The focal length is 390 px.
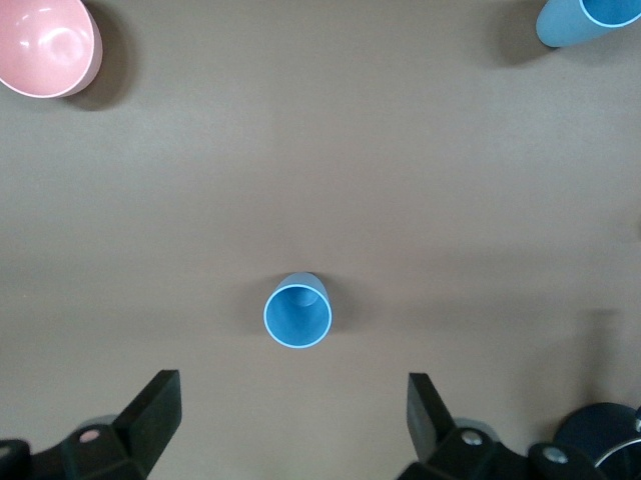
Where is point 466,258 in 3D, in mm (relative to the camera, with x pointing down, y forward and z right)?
(23, 535, 198)

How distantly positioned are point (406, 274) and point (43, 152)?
1.698 feet

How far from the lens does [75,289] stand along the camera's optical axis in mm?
549

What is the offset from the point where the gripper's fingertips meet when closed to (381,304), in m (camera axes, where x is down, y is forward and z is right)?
(0.029, 0.385, 0.093)

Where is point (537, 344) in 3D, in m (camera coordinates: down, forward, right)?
(0.150, 0.558, 0.311)

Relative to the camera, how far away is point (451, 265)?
1.762ft

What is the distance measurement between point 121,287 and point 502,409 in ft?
1.93

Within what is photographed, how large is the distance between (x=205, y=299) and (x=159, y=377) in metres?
0.42

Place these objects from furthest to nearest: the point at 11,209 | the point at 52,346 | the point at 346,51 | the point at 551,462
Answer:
the point at 52,346
the point at 11,209
the point at 346,51
the point at 551,462

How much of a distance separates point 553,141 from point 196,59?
0.47m

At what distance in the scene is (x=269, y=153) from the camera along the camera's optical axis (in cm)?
51.1

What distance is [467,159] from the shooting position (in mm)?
510

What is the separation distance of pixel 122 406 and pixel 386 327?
0.42m

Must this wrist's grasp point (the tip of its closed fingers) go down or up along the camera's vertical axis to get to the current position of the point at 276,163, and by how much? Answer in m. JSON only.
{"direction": "up", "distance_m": 0.163}

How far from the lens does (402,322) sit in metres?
0.55

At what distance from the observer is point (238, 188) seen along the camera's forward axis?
0.52 m

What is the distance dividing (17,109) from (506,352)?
0.75 meters

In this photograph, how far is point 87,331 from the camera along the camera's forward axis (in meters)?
0.56

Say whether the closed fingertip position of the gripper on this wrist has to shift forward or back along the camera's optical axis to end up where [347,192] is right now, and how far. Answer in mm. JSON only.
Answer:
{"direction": "forward", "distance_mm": 356}

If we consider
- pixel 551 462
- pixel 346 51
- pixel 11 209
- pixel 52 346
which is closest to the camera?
pixel 551 462

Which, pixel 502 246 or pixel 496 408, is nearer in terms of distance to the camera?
pixel 502 246

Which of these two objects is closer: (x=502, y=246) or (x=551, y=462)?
(x=551, y=462)

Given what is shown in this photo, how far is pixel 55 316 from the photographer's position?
0.56m

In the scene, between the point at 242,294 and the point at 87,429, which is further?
the point at 242,294

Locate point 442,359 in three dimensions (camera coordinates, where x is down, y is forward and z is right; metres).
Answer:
(0.172, 0.563, 0.174)

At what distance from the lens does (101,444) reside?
10.3 cm

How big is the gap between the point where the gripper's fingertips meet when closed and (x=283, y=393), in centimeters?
44.8
